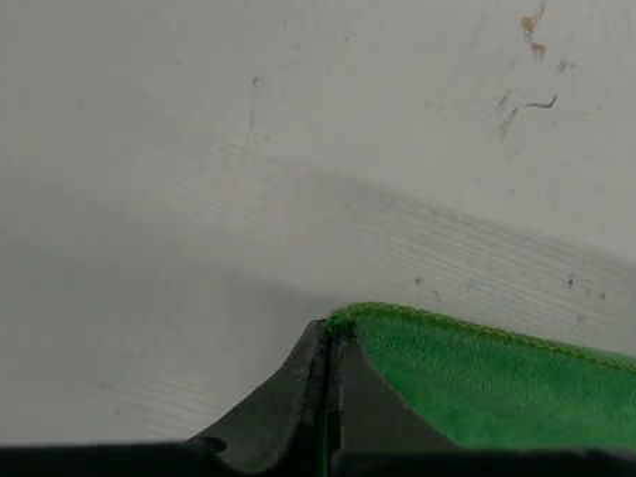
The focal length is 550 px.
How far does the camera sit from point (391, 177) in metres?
0.266

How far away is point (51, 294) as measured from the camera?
263mm

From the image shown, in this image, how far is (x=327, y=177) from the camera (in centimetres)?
26.6

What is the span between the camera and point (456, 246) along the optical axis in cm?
26.5

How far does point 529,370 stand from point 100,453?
0.811 feet

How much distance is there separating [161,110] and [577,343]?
9.12 inches

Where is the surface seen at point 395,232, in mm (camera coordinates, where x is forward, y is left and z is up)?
(265, -38, 3)

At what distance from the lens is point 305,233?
0.867 ft

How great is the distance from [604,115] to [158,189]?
0.224 meters

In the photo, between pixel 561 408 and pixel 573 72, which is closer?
pixel 561 408

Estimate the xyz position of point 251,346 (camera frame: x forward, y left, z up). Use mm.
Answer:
(262, 31, -51)

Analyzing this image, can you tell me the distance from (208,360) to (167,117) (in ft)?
0.380

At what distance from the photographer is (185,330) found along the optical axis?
26.2 centimetres

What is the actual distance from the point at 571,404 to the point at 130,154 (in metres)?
0.238

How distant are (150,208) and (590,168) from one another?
217 mm

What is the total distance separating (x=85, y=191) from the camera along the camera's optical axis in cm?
26.5

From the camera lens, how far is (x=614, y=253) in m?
0.265

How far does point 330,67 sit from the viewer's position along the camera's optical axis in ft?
0.879

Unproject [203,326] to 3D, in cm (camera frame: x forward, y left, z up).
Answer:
(26.2, 5.3, -4.1)

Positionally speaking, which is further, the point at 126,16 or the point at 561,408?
the point at 126,16
